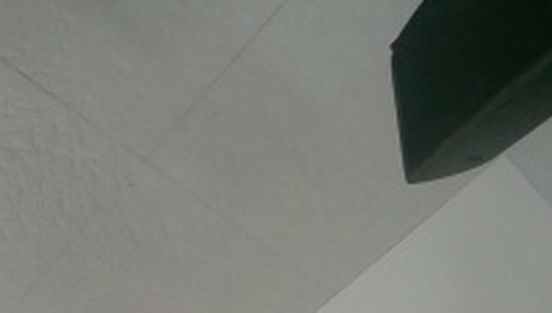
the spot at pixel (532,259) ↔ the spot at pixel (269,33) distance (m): 0.151
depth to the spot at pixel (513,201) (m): 0.236
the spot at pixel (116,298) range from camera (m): 0.209
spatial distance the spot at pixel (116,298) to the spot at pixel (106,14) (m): 0.107
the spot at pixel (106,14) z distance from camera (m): 0.163
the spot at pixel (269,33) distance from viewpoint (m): 0.180
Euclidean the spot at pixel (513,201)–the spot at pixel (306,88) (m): 0.099
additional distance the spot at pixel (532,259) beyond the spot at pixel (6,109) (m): 0.086
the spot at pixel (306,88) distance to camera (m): 0.191
